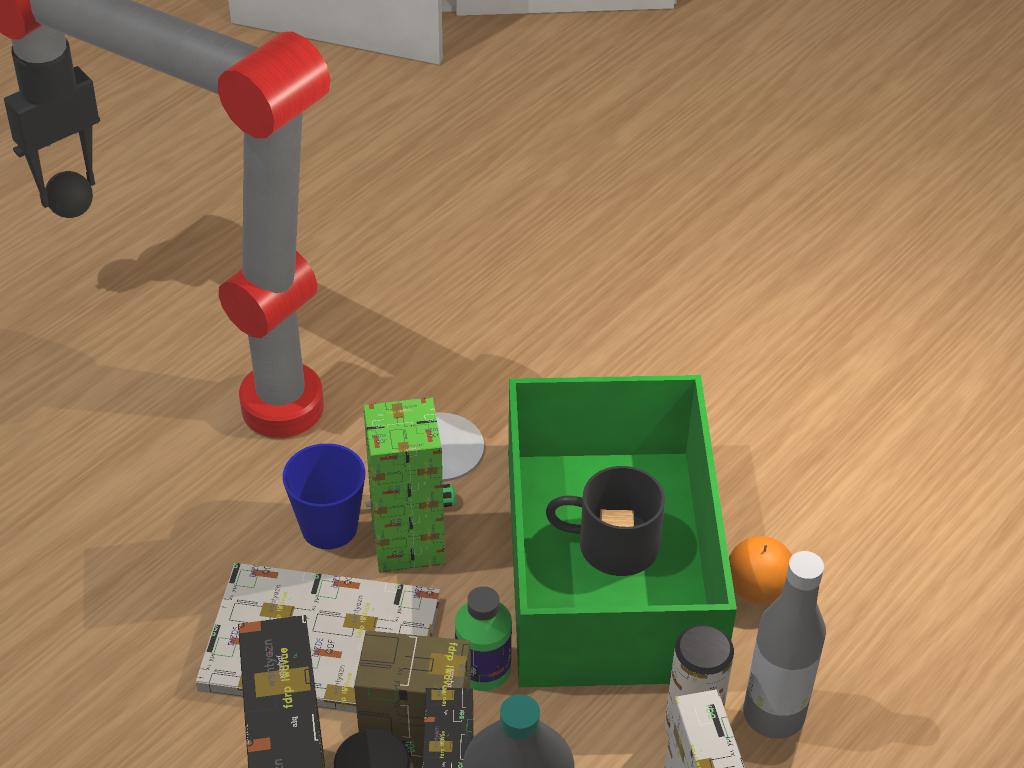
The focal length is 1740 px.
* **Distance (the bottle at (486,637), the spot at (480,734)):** 0.26 m.
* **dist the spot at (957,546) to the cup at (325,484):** 0.66 m.
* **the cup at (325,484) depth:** 1.82 m.
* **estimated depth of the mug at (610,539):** 1.74 m.
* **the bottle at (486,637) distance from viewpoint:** 1.62 m.
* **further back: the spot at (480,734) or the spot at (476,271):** The spot at (476,271).
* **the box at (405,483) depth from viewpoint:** 1.68 m.
